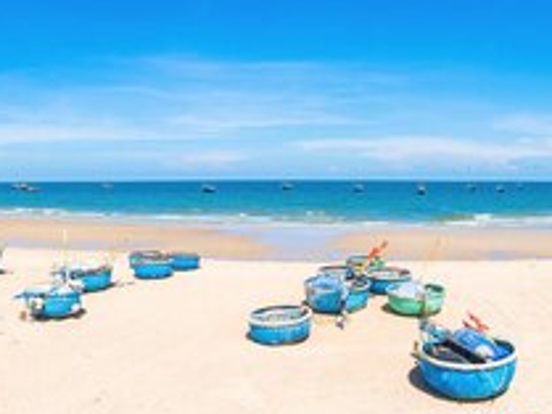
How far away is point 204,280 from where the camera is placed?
28327 millimetres

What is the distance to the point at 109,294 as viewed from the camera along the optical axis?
86.7 ft

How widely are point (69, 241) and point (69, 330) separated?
1068 inches

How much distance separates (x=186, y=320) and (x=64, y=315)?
9.71 feet

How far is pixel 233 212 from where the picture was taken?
257 feet

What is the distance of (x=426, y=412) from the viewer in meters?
13.8

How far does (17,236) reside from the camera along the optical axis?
172 ft

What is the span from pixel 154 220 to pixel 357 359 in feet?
168

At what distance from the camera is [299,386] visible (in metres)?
15.6

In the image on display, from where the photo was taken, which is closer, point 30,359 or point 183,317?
point 30,359

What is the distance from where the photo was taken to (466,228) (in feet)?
177

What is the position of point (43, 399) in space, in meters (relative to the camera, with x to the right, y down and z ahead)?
(-3.86, 3.29, 15.57)

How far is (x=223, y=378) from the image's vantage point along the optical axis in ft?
53.6

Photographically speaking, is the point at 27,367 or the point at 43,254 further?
the point at 43,254

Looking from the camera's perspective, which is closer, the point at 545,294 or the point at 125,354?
the point at 125,354

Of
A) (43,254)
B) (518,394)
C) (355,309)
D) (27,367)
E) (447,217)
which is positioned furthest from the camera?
(447,217)

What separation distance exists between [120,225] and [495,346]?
48.2 meters

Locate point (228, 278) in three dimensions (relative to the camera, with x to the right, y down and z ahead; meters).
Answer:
(-1.46, 2.34, 28.77)

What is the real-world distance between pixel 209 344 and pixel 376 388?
5.11m

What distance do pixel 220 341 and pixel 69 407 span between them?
4827 millimetres

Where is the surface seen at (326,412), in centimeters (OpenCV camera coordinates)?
(84, 336, 1402)

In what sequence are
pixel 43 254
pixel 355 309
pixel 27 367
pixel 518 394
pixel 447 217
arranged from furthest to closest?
1. pixel 447 217
2. pixel 43 254
3. pixel 355 309
4. pixel 27 367
5. pixel 518 394

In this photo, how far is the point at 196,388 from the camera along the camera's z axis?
15774mm
